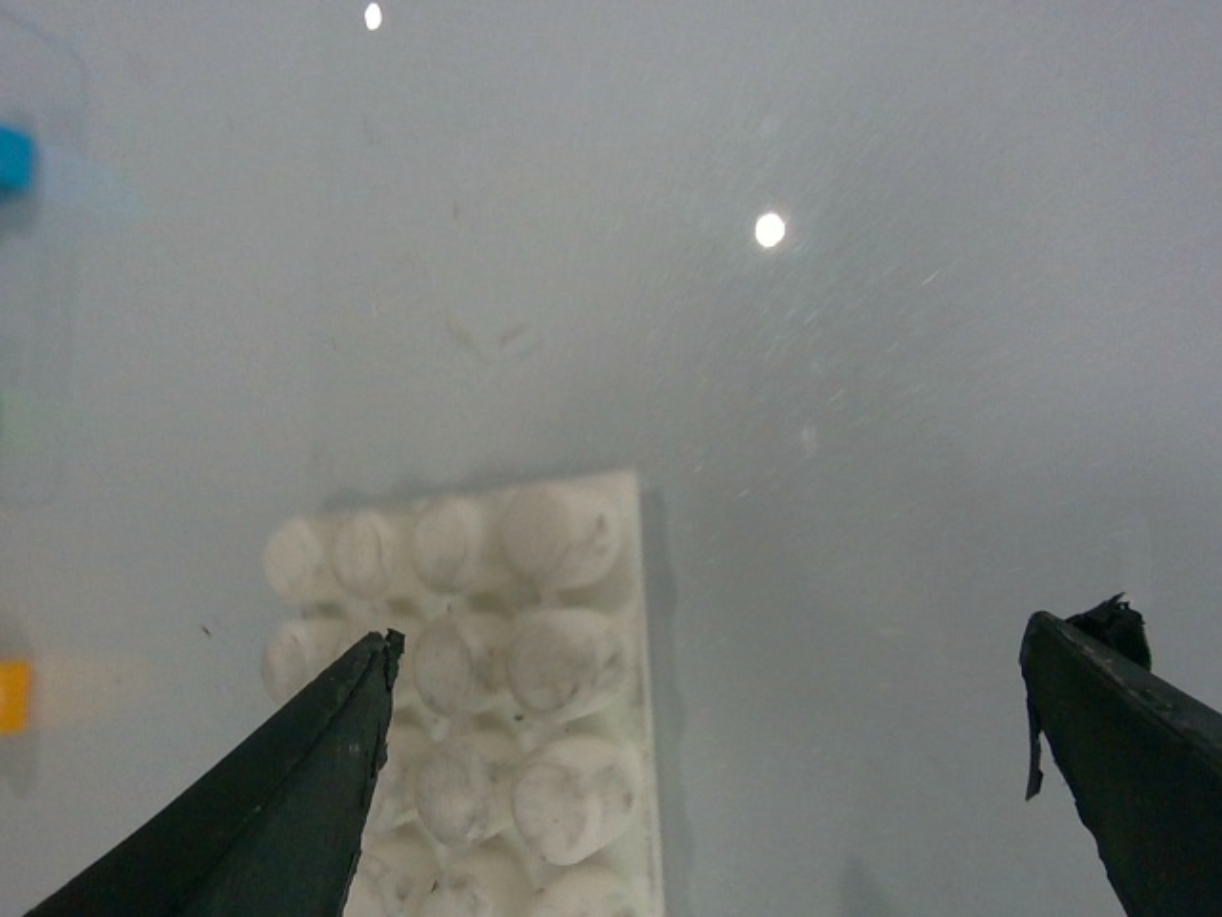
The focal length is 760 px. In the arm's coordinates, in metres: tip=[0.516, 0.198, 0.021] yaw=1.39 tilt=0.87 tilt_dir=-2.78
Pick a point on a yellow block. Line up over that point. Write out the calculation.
Yellow block: at (14, 673)
Where the gripper would land: (852, 629)
Offset right in the image ≈ -0.385 m
Offset up in the image ≈ -0.031 m
Image right, in the arm's axes = (cos(yaw), sin(yaw)) = (cos(1.39), sin(1.39)) = (0.180, 0.984)
Image up, in the arm's axes = (-sin(yaw), cos(yaw)) = (-0.984, 0.180)
Move = offset right × image right + offset up × image up = -0.385 × (0.180, 0.984) + (-0.031) × (-0.984, 0.180) = (-0.039, -0.384) m
Goal = tip + move = (0.516, 0.198) + (-0.039, -0.384) = (0.477, -0.186) m
Distance to move = √((-0.039)² + (-0.384)²) = 0.386 m
Lined up before moving (within 0.02 m)? 0.386 ≥ 0.02, so no
